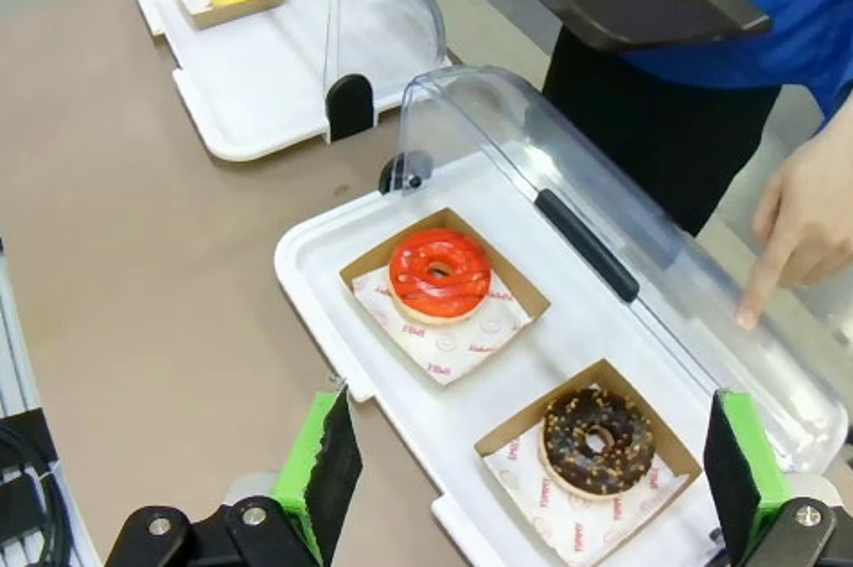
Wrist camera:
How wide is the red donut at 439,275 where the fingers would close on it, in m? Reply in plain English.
The red donut at 439,275 has a width of 0.090 meters.

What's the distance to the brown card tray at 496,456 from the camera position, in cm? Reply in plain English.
Along the camera's viewing axis, the brown card tray at 496,456 is 49.4 centimeters out.

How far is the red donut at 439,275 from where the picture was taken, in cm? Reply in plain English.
The red donut at 439,275 has a depth from the camera of 56.7 centimeters.

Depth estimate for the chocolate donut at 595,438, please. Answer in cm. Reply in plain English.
Relative to the camera, the chocolate donut at 595,438 sits at a depth of 49.7 centimeters.

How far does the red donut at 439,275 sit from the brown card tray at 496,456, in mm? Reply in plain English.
A string stretched from the brown card tray at 496,456 to the red donut at 439,275 would measure 166 millimeters.

